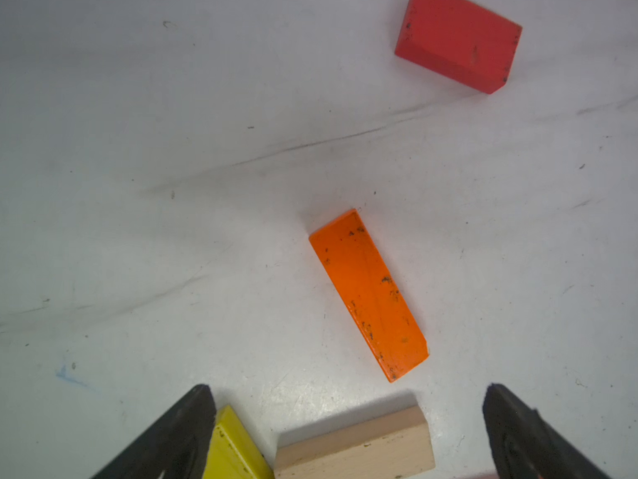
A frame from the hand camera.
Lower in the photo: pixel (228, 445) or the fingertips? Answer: pixel (228, 445)
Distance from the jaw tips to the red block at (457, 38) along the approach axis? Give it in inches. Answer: 4.2
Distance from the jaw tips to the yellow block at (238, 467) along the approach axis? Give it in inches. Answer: 0.8
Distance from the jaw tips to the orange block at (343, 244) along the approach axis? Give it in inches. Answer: 2.5
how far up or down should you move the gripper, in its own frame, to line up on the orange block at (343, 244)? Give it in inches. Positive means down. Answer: -0.8
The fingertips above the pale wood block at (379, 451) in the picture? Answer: yes
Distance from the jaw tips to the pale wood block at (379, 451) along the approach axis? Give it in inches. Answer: 1.1
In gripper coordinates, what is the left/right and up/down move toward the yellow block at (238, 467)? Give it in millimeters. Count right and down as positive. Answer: -55, 81
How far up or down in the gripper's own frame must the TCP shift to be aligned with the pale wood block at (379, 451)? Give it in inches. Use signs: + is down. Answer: 3.3
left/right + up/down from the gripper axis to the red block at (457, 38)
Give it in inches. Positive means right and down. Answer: 2.3, -4.3
